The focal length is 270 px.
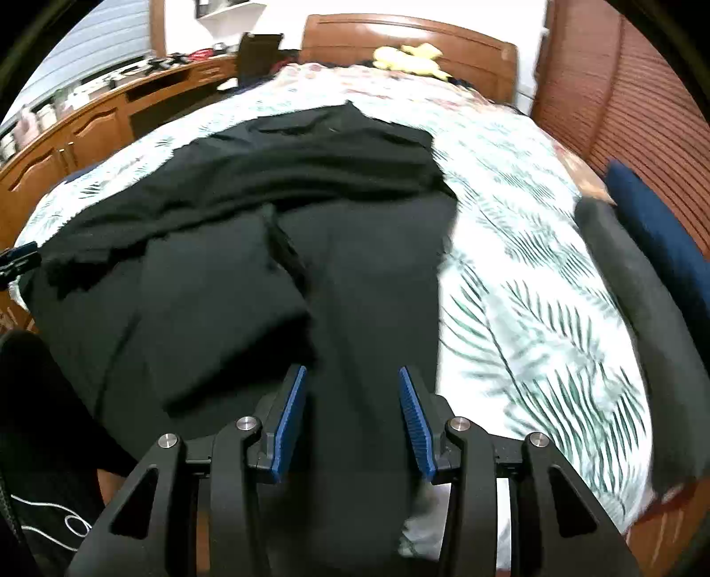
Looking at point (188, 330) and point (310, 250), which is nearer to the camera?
point (188, 330)

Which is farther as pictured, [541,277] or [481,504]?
[541,277]

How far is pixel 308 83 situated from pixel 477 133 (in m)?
0.94

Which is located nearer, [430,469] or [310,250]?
[430,469]

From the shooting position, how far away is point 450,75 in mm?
1123

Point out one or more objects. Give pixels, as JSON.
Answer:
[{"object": "blue cushion", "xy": [666, 240]}, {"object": "dark grey roll", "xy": [640, 283]}]

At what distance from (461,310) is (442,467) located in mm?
123

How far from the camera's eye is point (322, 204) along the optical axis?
0.23 m

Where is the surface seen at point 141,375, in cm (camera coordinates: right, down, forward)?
(-13.4, 4.8, 14.1)

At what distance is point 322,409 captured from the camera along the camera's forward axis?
0.13m

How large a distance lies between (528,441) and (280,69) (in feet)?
6.13

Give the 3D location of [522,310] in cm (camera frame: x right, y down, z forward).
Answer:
(11.9, 0.8, 17.6)

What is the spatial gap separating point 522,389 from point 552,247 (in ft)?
0.62

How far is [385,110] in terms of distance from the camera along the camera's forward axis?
0.63m

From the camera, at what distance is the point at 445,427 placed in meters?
0.07

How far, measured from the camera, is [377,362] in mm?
140

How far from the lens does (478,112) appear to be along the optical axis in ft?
2.50

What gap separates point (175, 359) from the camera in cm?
12.5
